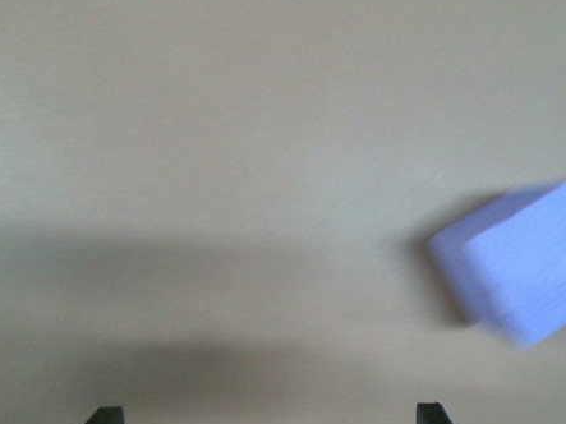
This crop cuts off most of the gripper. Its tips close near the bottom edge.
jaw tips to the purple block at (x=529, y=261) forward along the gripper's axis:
70 millimetres
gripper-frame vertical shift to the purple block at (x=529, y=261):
38 millimetres up
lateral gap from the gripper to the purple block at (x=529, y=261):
116 millimetres to the right
